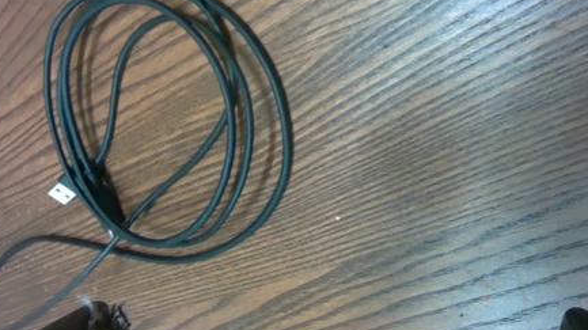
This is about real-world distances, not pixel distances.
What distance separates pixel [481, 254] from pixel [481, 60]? It's about 7.9 cm.
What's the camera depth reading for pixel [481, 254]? Its depth is about 17.6 cm.
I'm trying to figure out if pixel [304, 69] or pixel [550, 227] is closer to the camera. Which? Should be pixel [550, 227].
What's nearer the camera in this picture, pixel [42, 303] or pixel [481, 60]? Pixel [481, 60], it seems.
